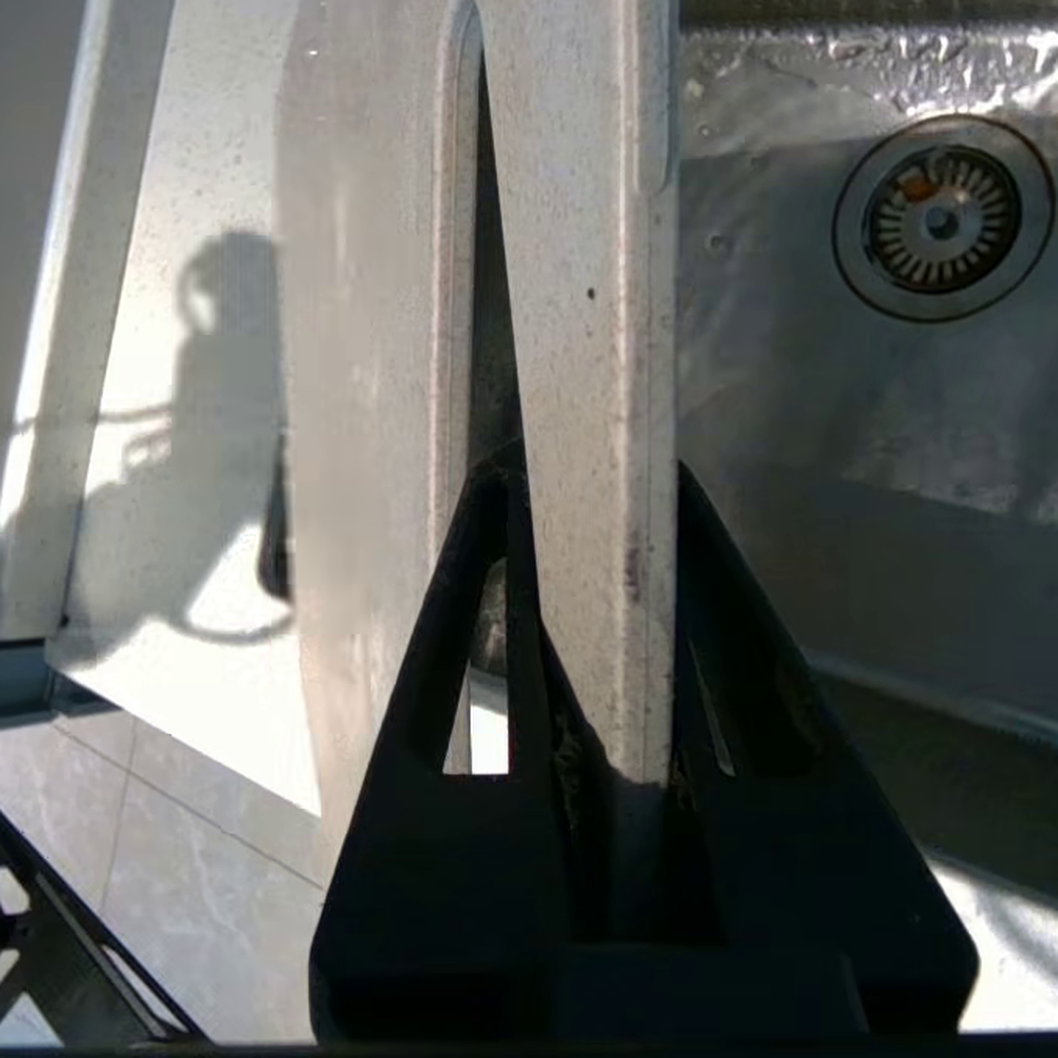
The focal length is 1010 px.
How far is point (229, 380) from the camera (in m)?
0.57
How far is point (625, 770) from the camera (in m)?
0.09
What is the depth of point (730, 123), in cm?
63.0
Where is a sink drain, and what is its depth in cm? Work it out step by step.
Pixel: (945, 203)
Edge pixels: (944, 119), (944, 320)
Size in the image = 320 - 119 = 201 px
True size ≈ 11.4 cm
Depth = focal length · true size / size in the image = 1010 · 11.4 / 201 = 57.3 cm
